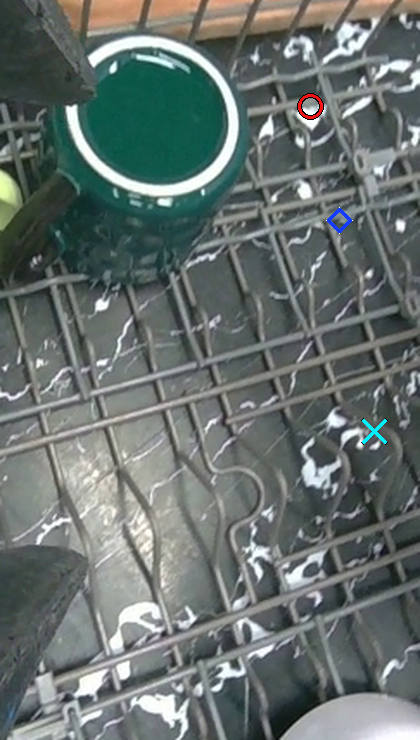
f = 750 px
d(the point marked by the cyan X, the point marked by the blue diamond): 0.114 m
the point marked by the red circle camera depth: 0.417 m
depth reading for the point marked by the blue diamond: 0.407 m
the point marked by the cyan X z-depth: 0.386 m
